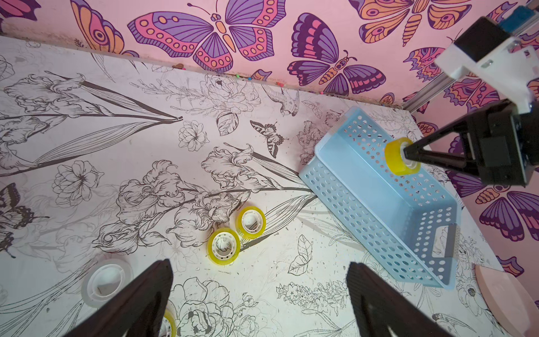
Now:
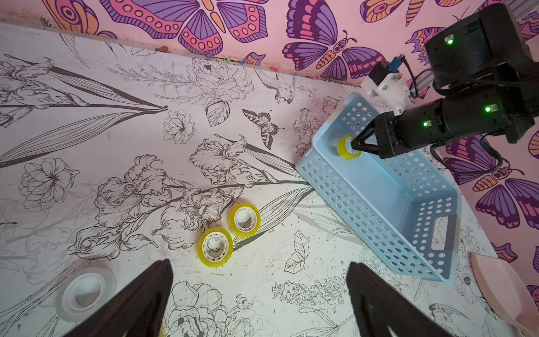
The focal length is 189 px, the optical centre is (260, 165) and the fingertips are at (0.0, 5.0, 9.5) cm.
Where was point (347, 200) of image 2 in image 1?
[348, 206]
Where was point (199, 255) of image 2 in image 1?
[209, 254]
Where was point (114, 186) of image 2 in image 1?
[133, 187]
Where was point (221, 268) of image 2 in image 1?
[228, 267]
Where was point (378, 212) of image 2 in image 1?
[378, 218]
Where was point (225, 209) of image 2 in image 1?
[233, 212]
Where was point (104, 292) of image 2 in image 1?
[123, 283]
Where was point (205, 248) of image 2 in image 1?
[214, 247]
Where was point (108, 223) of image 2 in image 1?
[127, 221]
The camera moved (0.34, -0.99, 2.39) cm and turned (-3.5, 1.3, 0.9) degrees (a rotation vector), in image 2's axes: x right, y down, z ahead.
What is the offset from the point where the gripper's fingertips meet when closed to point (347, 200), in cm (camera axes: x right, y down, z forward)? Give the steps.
Same point in image 1: (348, 206)
Lens distortion: small
With the camera's turn undone = (348, 206) rotated by (3.5, -1.3, -0.9) degrees = (342, 192)
Disparity in y = 192 − 200 = -8 px, too small to triangulate
Depth by eye ≈ 31.8 cm
Right of the camera ≈ 14.7 cm
Down from the camera ≈ 5.5 cm
From the fingertips = (right, down, depth) − fingertips = (14.7, 5.5, 31.8) − (0.0, 5.0, 9.5) = (14.7, 0.5, 22.3) cm
Between the fingers? no
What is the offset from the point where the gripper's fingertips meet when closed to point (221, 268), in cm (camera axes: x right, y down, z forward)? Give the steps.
Same point in image 1: (228, 267)
Lens distortion: small
With the camera's turn undone = (228, 267) rotated by (3.5, -1.3, -0.9) degrees = (226, 253)
Disparity in y = 253 − 268 = -15 px
Pixels from centre = 253 − 165 = 88 px
Depth = (focal length × move down − pixels from centre × move ahead) / disparity = (189 × (-0.99) − 88 × 2.39) / (-15) = (-187.11 − 210.32) / (-15) = -397.43 / (-15) = 26.5 cm
Right of the camera ≈ -5.5 cm
Down from the camera ≈ 13.6 cm
From the fingertips = (right, down, depth) − fingertips = (-5.5, 13.6, 26.5) − (0.0, 5.0, 9.5) = (-5.5, 8.6, 17.0) cm
Between the fingers? no
